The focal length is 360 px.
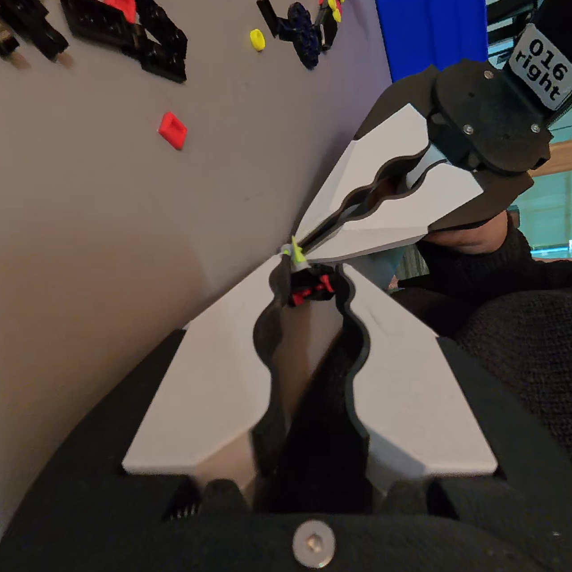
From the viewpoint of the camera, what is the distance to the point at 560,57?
0.165 m

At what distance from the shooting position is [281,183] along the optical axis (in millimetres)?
184

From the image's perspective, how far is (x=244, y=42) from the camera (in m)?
0.166

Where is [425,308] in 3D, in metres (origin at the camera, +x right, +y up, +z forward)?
(0.106, -0.017, 0.262)

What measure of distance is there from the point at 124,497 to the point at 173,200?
89mm

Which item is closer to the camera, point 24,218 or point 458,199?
point 24,218

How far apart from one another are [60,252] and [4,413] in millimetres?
36

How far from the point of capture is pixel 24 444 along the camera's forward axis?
81 mm

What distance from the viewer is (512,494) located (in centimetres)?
5.5

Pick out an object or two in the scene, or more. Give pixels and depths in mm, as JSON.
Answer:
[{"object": "small black-and-red sub-assembly", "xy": [308, 287], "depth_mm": 165}, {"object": "bench", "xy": [30, 287], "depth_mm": 86}]

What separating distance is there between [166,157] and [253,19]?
0.328 ft

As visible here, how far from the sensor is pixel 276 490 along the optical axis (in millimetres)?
151

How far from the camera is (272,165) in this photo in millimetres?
178

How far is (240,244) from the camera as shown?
0.151m

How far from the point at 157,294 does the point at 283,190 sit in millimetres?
95

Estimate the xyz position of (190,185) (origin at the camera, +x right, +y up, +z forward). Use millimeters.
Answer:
(-32, 35, 130)

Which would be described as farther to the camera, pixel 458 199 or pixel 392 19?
pixel 392 19
